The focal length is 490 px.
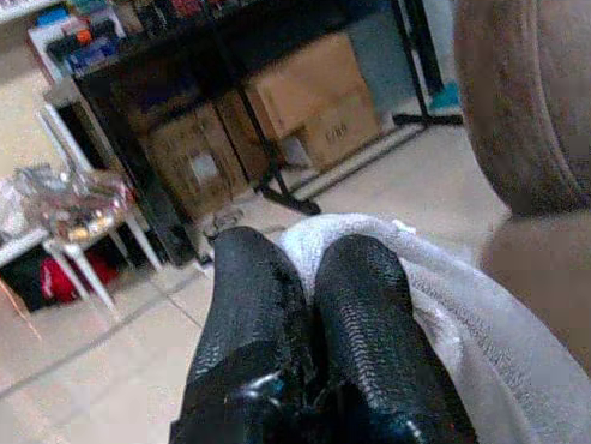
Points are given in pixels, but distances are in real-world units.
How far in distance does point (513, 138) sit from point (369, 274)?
419mm

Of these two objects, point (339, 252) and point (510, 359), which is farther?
point (510, 359)

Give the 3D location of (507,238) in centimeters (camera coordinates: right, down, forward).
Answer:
(20.5, 1.5, 48.4)

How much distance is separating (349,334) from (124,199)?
1490 millimetres

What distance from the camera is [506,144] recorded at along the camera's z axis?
1.488ft

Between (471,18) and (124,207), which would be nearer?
(471,18)

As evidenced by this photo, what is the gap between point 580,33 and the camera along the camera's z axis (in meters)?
0.41

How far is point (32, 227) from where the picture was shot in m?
1.67

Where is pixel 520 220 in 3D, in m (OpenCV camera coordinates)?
(0.224, -0.002, 0.499)

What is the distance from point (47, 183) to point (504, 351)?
146.2 cm

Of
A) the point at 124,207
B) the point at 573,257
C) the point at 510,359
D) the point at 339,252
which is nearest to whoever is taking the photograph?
the point at 339,252

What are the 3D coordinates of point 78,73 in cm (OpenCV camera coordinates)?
(-61.2, -41.8, 132.0)

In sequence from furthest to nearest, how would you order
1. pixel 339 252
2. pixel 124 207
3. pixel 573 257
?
pixel 124 207 → pixel 573 257 → pixel 339 252

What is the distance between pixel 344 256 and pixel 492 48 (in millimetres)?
414

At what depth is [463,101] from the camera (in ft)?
1.55

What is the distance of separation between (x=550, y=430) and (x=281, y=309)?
0.227 ft

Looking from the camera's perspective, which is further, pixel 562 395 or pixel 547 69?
pixel 547 69

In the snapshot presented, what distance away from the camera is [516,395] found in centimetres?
10.5

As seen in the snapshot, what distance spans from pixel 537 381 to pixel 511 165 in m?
0.40

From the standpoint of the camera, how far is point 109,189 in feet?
4.75

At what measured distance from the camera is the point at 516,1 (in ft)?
1.38

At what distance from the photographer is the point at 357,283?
0.08 metres

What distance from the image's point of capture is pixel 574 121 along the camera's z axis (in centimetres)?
42.6
